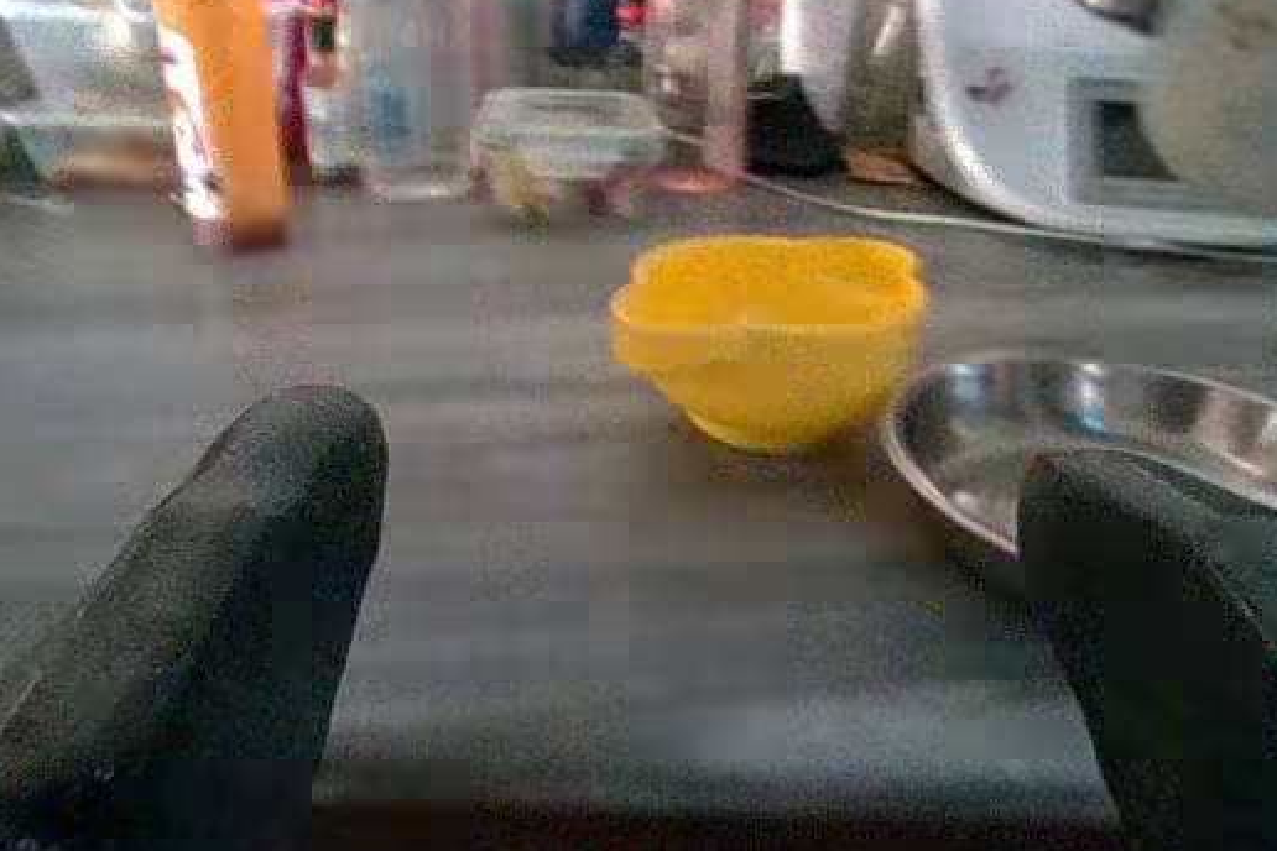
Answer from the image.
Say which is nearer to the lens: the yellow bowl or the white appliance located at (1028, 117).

the yellow bowl

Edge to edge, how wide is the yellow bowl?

~0.099 m

